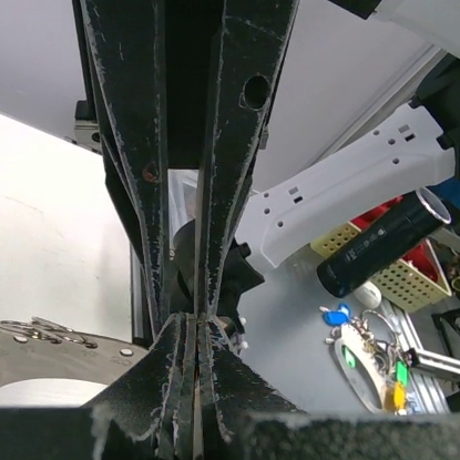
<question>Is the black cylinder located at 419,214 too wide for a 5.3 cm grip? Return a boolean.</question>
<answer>true</answer>
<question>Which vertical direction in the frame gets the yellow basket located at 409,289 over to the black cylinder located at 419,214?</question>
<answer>up</answer>
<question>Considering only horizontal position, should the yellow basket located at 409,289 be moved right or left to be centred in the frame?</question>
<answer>left</answer>
